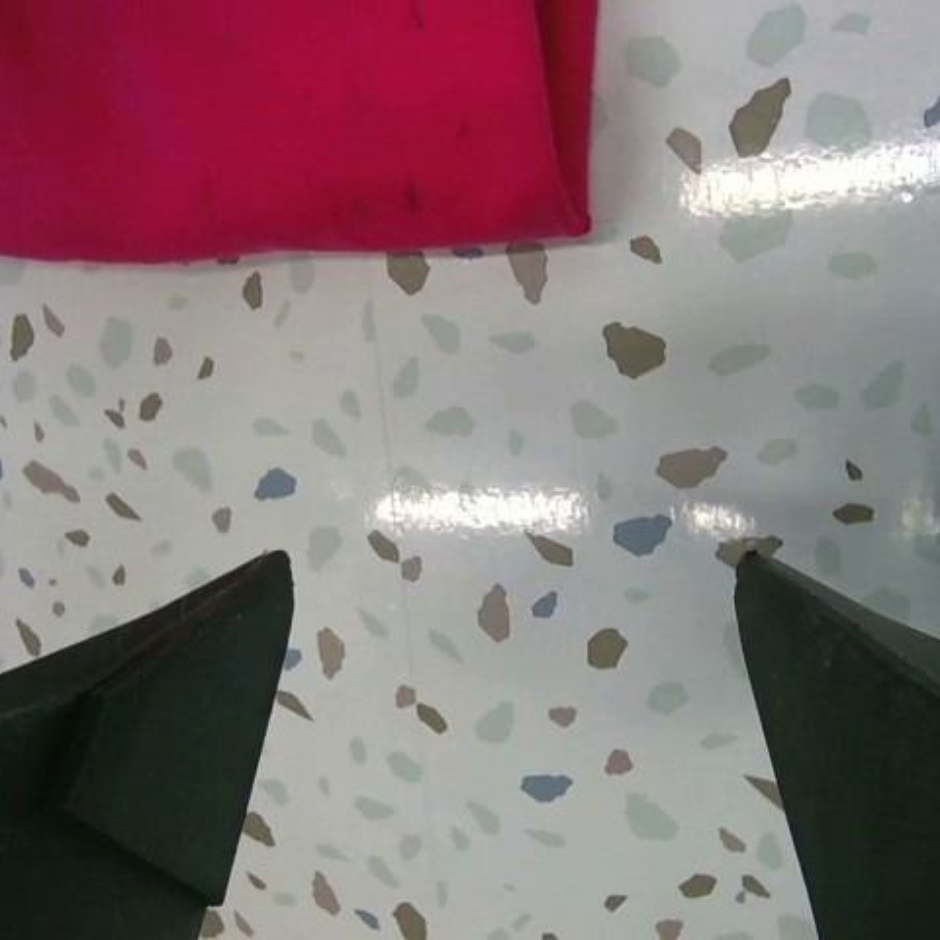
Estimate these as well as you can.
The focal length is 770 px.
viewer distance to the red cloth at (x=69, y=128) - 25 cm
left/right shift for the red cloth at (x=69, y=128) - left 15 cm
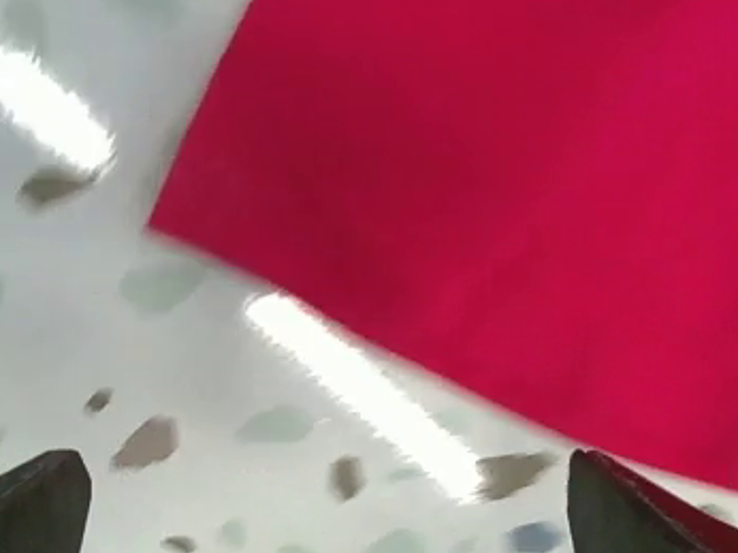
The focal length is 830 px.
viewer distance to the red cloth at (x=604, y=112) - 20 cm
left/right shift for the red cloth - right 7 cm
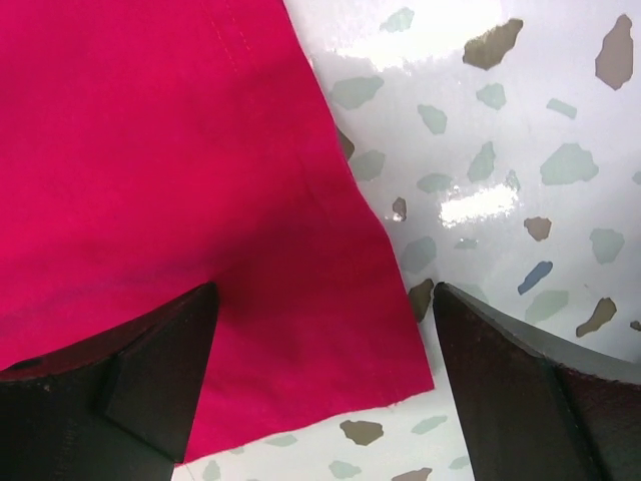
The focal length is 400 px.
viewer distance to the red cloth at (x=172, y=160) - 13 cm
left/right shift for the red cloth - left 5 cm
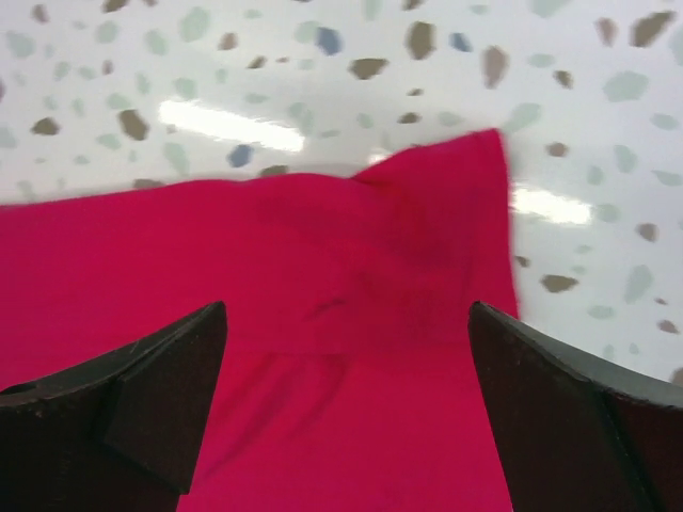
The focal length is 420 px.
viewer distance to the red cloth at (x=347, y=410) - 26 cm
